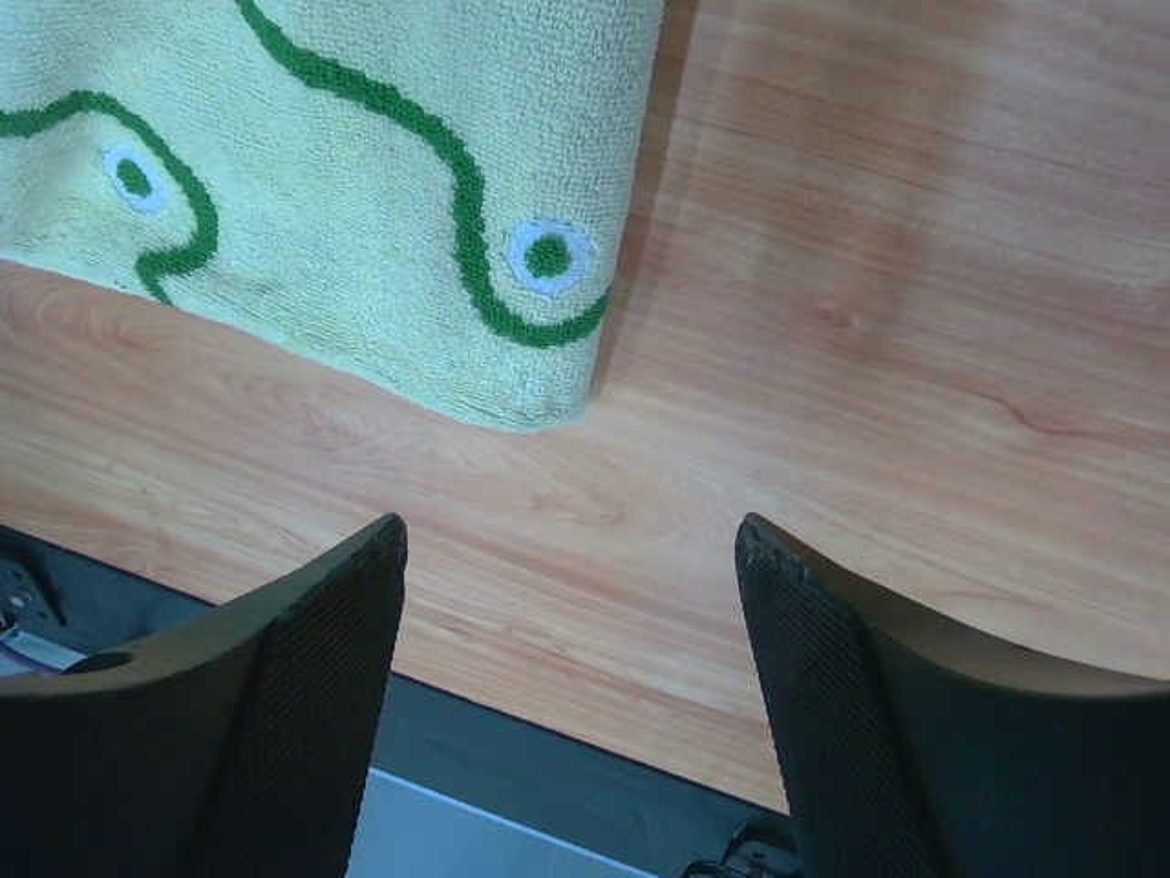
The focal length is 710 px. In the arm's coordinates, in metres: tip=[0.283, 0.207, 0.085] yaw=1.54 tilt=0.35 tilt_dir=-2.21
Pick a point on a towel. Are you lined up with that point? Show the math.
Towel: pixel (372, 183)
Spot straight below the gripper: (643, 363)
Error right in the image ≈ -0.064 m
Error up in the image ≈ 0.051 m
Image right, in the arm's axes = (cos(yaw), sin(yaw)) = (cos(1.54), sin(1.54)) = (0.031, 1.000)
Image up, in the arm's axes = (-sin(yaw), cos(yaw)) = (-1.000, 0.031)
Move = error right * image right + error up * image up = -0.064 * (0.031, 1.000) + 0.051 * (-1.000, 0.031) = (-0.053, -0.062) m
New position = tip + move = (0.283, 0.207) + (-0.053, -0.062) = (0.230, 0.145) m
Length of the move = sqrt((-0.053)^2 + (-0.062)^2) = 0.082 m
Lined up (within 0.02 m)? 0.082 >= 0.02, so no
